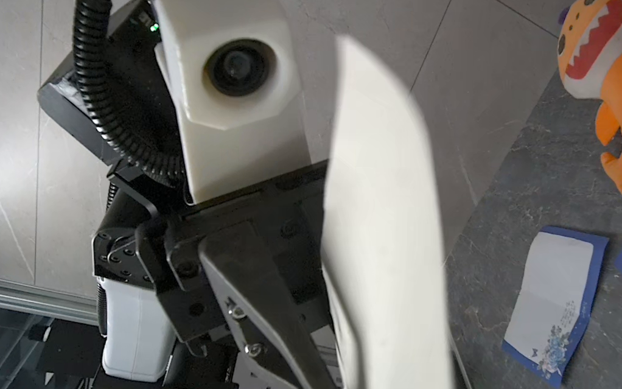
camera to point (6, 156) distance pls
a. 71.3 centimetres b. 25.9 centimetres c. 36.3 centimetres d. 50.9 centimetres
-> a
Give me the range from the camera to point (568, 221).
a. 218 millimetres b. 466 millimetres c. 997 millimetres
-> b
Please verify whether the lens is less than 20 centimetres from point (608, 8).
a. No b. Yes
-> a
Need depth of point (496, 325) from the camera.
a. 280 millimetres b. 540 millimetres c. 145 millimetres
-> b
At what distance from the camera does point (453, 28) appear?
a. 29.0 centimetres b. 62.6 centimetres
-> b
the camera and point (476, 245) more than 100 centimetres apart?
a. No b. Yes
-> a
